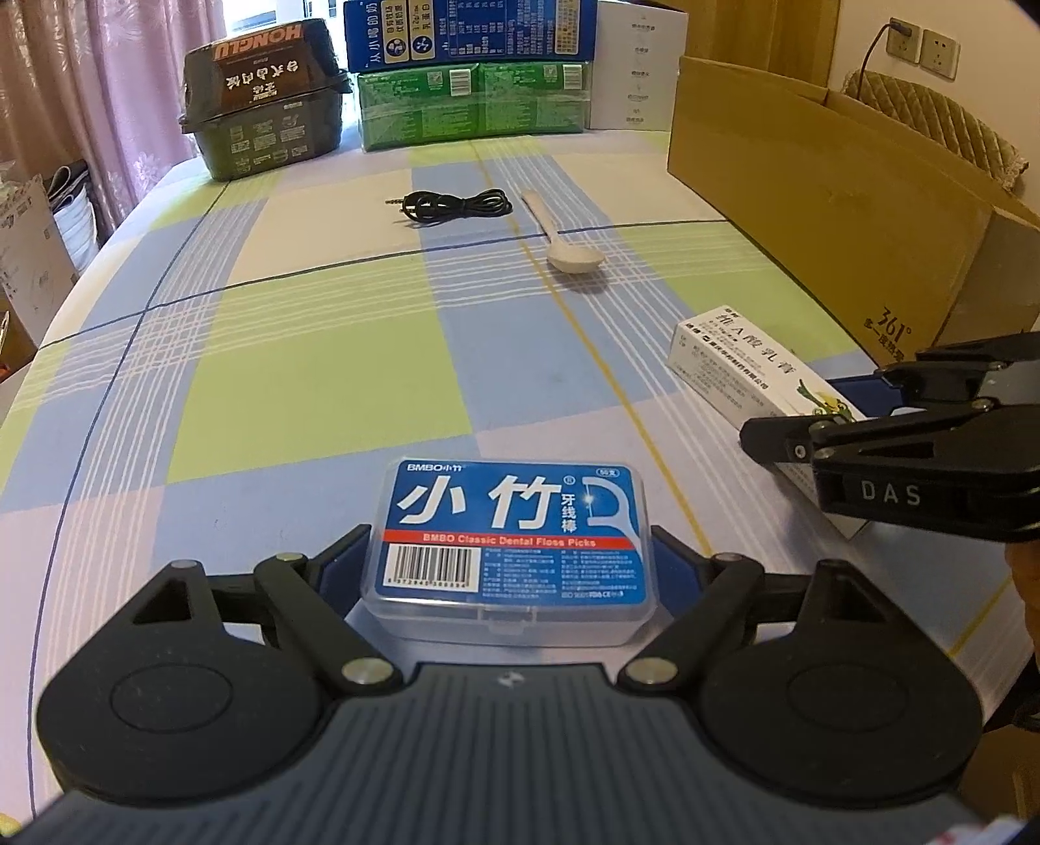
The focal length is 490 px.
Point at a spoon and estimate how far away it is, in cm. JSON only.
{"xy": [565, 256], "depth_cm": 29.2}
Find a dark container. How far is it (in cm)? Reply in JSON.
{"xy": [261, 95], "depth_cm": 38.1}
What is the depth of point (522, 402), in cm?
21.9
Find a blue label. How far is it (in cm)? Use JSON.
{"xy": [481, 532], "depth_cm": 13.3}
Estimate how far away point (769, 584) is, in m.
0.088
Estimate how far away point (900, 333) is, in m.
0.215
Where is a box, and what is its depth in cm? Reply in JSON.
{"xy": [868, 250], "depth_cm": 22.4}
